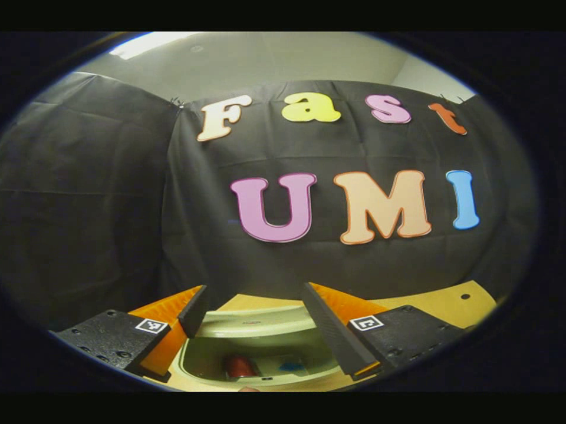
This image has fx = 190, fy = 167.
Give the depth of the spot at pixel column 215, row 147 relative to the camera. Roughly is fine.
Around 69 centimetres
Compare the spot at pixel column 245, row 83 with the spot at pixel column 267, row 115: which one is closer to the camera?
The spot at pixel column 267, row 115
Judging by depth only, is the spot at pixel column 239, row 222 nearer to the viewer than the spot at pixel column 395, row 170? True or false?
False
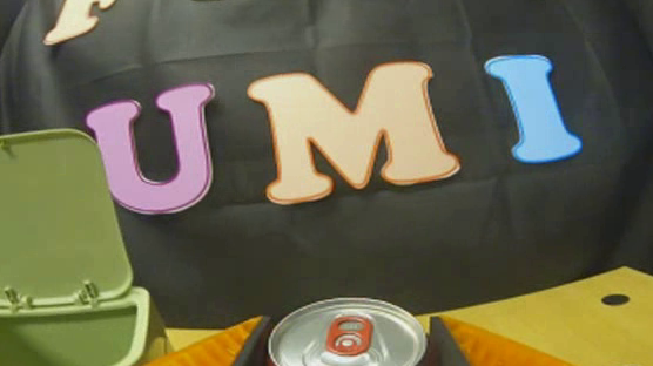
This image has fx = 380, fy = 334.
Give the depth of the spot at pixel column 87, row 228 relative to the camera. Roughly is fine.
Around 27 centimetres
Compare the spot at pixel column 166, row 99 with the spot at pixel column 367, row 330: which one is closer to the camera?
The spot at pixel column 367, row 330
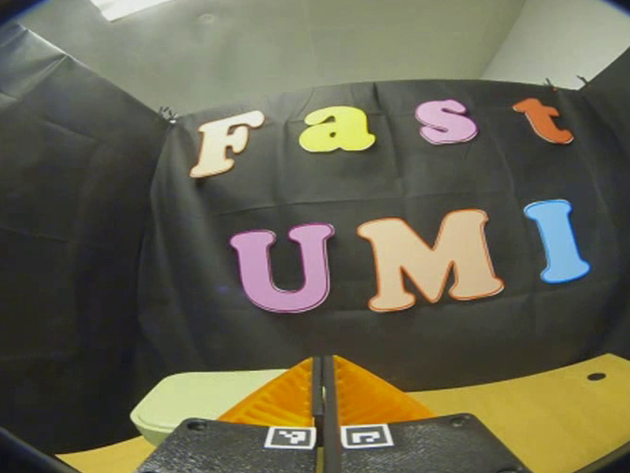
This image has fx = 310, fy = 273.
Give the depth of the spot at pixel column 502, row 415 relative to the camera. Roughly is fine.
Around 48 centimetres
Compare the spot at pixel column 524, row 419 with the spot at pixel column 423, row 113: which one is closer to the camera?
The spot at pixel column 524, row 419
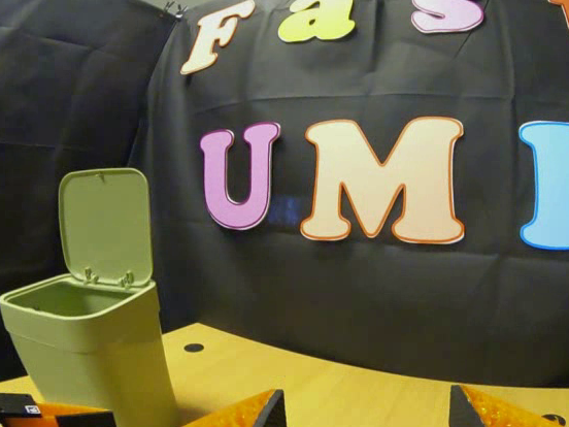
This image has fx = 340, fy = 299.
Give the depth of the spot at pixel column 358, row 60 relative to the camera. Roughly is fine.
Around 74 centimetres
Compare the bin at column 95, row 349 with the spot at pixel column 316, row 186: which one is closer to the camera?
The bin at column 95, row 349
